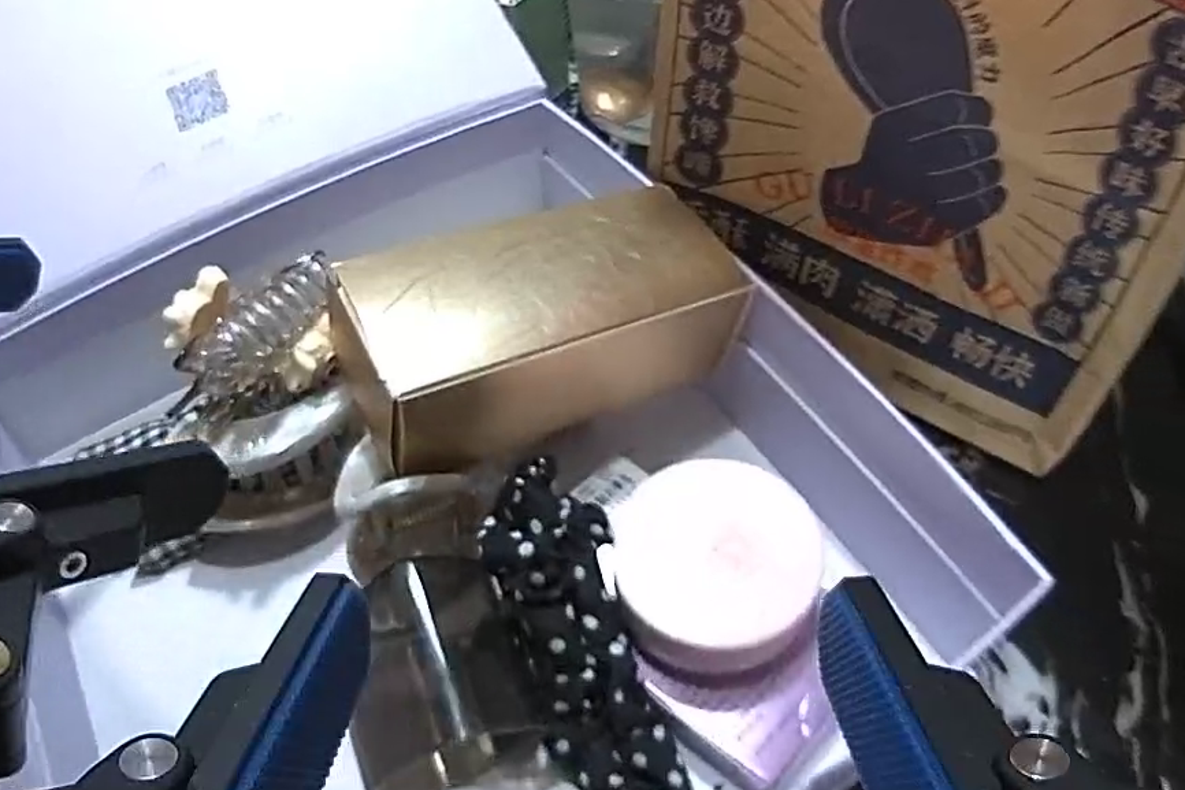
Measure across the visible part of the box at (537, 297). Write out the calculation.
Real span: about 5.4 cm
Edge pixels: (515, 218), (573, 425)
Span in pixels = sqrt((573 - 515)^2 + (425 - 218)^2) = 215 px
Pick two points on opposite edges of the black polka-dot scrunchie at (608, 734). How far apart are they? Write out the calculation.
Real span: about 2.3 cm
Edge pixels: (531, 689), (633, 656)
Span in pixels = sqrt((633 - 531)^2 + (689 - 656)^2) = 107 px
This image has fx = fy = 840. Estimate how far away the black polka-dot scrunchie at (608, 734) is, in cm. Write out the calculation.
Distance = focal length * real span / span in pixels = 840 * 2.3 / 107 = 18.1 cm
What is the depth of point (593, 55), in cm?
35.5
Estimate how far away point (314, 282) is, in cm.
21.9
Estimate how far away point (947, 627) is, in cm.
19.3
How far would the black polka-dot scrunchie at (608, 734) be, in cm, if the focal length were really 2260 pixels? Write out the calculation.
Distance = focal length * real span / span in pixels = 2260 * 2.3 / 107 = 48.6 cm
